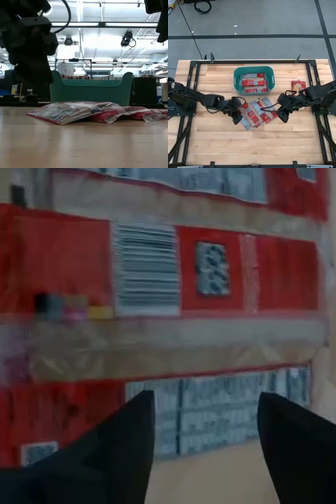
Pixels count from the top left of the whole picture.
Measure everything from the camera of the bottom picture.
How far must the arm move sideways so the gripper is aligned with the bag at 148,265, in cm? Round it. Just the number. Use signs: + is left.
+2

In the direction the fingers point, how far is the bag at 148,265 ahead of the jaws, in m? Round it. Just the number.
0.04

